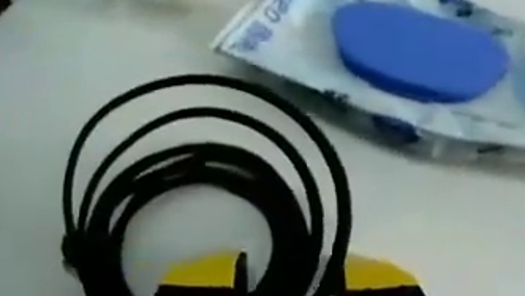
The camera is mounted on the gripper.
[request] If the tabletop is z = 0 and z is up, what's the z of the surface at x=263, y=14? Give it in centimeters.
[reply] 1.5 centimeters.
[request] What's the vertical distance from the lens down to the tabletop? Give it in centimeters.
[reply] 13.1 centimeters.
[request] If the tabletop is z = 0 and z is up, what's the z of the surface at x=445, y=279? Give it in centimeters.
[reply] 0.0 centimeters.
